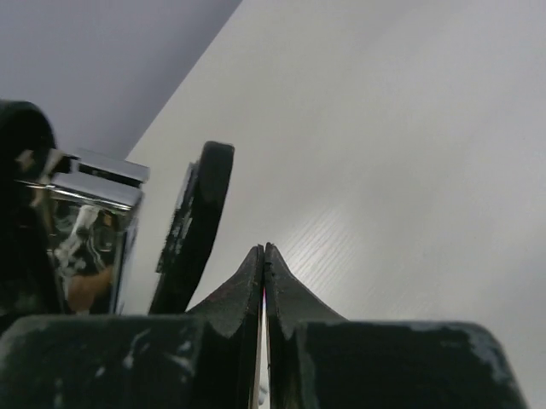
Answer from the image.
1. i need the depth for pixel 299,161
about 38.3 cm
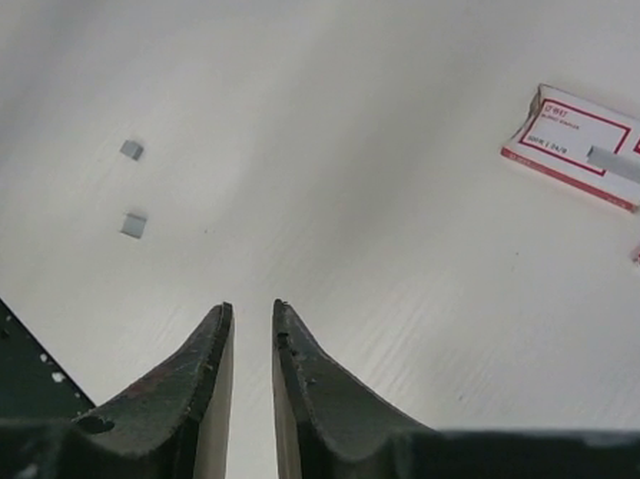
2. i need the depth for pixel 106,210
about 37.2 cm
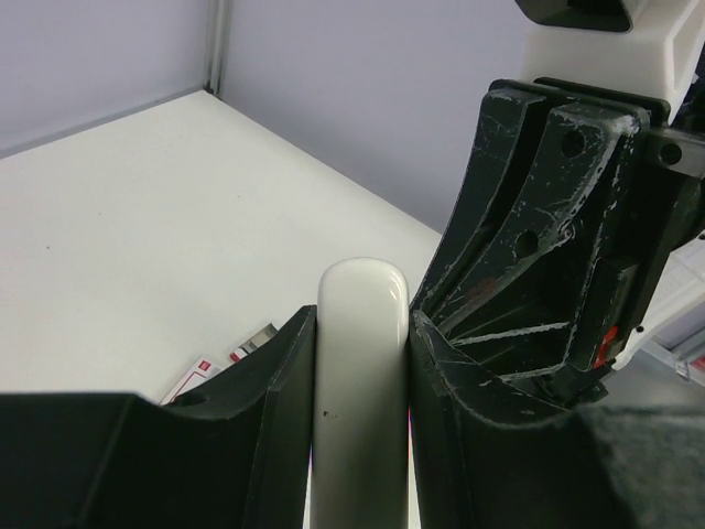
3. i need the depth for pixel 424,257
about 71.3 cm
